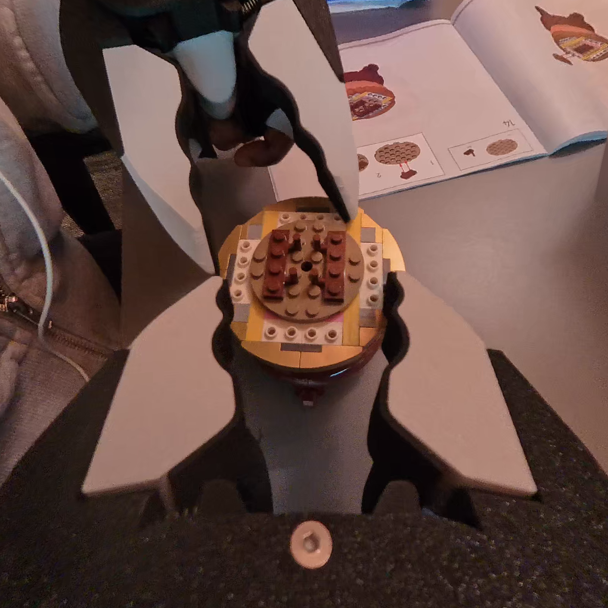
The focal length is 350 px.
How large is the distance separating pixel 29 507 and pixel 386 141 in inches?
11.00

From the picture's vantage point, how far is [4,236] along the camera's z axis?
0.606 ft

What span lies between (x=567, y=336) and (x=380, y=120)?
0.202 m

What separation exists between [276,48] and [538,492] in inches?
6.62

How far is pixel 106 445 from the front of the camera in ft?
0.222

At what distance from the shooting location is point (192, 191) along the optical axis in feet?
0.464

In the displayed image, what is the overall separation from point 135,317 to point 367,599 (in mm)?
210

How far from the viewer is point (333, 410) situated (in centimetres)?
18.6

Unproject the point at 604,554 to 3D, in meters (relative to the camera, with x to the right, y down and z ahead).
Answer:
(0.045, 0.037, 0.050)

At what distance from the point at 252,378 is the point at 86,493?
13.7cm

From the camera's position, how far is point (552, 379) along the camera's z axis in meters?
0.182

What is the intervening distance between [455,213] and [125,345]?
0.227 m

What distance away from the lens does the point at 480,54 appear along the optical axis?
292mm

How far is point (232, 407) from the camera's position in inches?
2.93

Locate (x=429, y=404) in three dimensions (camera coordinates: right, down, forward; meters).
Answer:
(0.027, 0.022, 0.074)

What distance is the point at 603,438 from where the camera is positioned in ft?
0.551

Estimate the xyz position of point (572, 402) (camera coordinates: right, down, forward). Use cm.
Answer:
(13.9, 5.1, 17.6)

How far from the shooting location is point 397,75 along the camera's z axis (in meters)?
0.292
